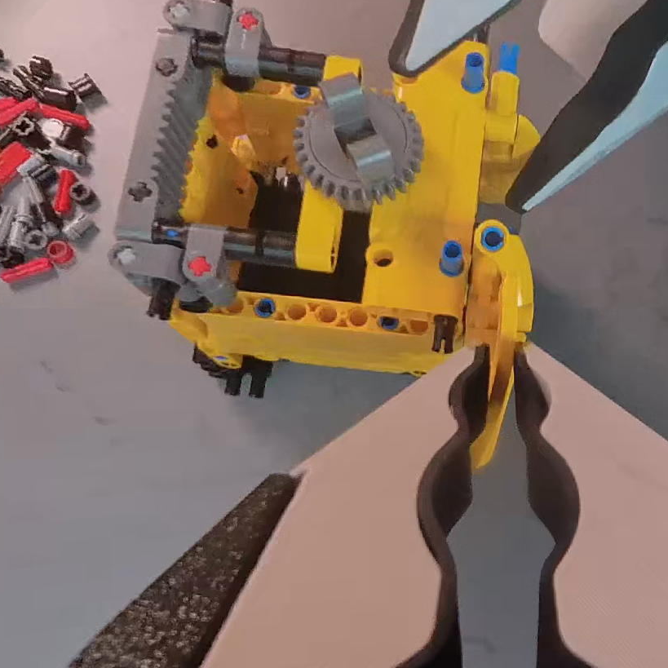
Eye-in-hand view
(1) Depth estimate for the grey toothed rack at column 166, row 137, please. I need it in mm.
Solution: About 179 mm.
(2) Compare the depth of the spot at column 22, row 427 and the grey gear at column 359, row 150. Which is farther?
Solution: The spot at column 22, row 427 lies farther out.
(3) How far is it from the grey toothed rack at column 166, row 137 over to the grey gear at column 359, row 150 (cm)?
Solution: It's about 5.1 cm.
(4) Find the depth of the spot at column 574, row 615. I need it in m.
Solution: 0.067 m or so.
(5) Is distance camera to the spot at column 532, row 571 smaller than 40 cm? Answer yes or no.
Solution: yes
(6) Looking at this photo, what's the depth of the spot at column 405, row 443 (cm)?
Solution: 10.2 cm from the camera.
